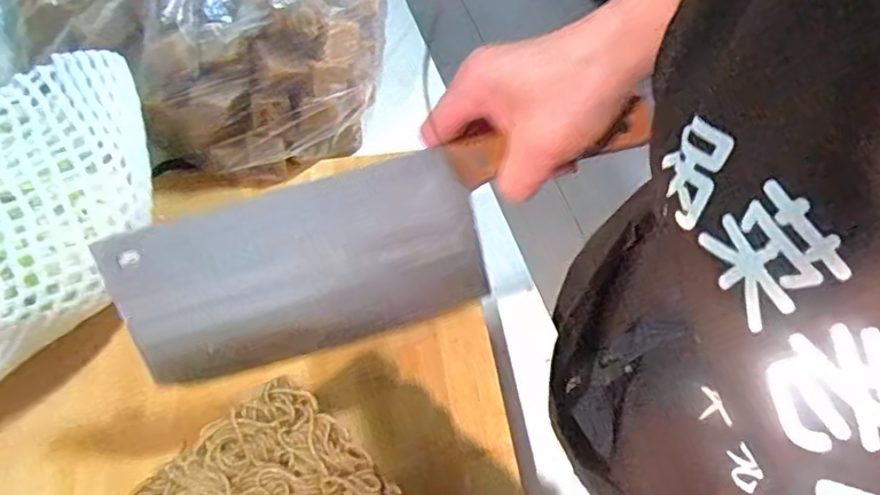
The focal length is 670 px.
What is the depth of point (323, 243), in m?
0.381
